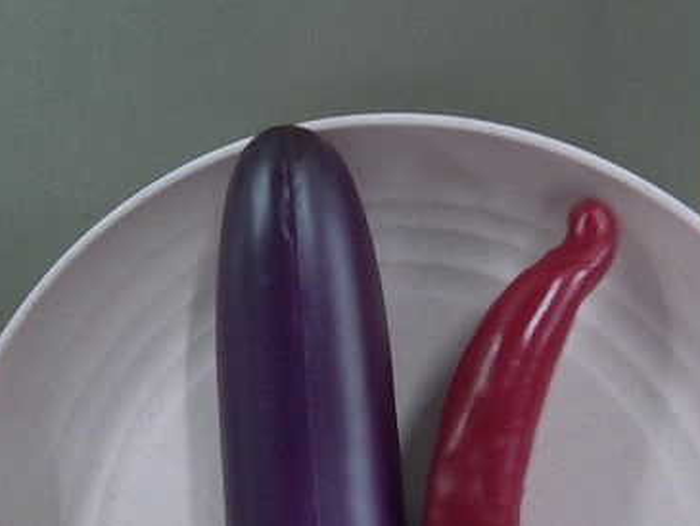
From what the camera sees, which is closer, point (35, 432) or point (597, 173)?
point (597, 173)

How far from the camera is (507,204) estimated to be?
0.208m

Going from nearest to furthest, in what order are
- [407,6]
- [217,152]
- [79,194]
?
[217,152], [407,6], [79,194]

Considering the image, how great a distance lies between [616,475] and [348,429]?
65 millimetres

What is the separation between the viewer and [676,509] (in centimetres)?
19.9

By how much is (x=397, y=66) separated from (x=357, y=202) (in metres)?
0.051

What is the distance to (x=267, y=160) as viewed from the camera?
197 millimetres

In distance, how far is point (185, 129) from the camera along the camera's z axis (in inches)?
9.82

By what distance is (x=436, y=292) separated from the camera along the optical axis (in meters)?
0.218

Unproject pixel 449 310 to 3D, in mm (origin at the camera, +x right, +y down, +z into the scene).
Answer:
(24, 11, 216)

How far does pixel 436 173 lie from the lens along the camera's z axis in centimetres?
20.9

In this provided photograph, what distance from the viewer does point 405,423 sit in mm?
216

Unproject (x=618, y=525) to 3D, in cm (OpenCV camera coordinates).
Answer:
(6.1, 6.0, 20.1)

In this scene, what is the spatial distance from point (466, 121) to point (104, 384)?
0.366 feet

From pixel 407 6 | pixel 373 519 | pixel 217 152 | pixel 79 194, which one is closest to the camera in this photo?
pixel 373 519

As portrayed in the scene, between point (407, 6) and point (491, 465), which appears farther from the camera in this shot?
point (407, 6)

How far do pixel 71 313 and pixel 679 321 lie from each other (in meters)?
0.143

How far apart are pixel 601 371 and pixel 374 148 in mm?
74

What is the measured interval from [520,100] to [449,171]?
3.2 cm

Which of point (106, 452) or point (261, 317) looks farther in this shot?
point (106, 452)

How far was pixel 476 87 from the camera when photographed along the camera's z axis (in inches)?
8.97

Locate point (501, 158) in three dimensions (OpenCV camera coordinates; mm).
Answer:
(34, -24, 202)

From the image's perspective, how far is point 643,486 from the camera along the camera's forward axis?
20.1 centimetres
